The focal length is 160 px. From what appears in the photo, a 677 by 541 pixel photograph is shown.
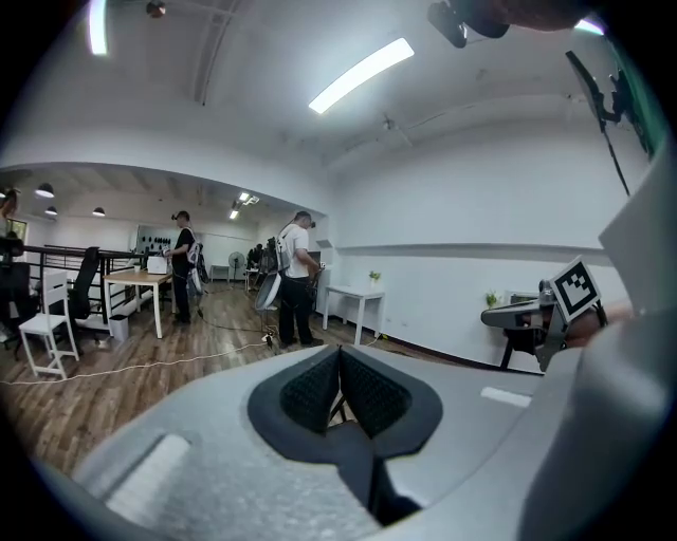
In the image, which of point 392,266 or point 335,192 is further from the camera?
point 335,192

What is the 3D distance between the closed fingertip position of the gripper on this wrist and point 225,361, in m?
1.971

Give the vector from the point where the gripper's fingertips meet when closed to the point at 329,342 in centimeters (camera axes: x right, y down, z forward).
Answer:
(-11.9, 104.1, 209.3)

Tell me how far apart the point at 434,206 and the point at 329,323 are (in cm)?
263.7

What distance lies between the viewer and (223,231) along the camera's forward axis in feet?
18.176

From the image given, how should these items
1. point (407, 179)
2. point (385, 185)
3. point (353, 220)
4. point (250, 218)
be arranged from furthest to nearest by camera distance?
1. point (250, 218)
2. point (353, 220)
3. point (385, 185)
4. point (407, 179)

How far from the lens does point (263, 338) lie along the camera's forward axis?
202.8 cm

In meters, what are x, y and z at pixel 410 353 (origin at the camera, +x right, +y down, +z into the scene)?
(1.019, 1.185, 1.944)

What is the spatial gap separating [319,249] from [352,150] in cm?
214.8

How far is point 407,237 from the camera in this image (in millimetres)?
2170

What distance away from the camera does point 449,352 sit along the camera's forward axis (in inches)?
67.19

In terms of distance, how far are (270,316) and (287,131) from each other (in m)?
3.594

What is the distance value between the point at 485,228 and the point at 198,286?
4.063m

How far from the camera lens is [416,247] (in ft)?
7.131

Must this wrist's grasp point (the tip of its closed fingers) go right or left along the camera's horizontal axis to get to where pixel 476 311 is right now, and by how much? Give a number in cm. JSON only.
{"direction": "right", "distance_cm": 167.0}

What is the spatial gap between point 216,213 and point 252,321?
5210 mm

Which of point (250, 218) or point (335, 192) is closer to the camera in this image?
point (335, 192)

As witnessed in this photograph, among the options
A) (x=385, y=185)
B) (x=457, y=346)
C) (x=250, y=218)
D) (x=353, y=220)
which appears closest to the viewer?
(x=457, y=346)

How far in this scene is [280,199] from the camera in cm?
254.6

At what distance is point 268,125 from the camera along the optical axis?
213.2cm

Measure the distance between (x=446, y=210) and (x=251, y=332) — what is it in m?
3.269

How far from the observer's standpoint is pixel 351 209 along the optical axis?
9.774 ft

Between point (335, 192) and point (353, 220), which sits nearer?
point (353, 220)

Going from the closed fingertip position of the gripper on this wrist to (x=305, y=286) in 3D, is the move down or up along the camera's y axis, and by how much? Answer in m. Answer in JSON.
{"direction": "down", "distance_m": 0.174}

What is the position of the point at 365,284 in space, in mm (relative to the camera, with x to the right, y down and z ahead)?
(501, 298, 2797)

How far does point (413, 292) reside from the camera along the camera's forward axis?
2171 mm

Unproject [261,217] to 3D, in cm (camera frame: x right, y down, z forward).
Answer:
(-305.5, -207.0, 598.8)
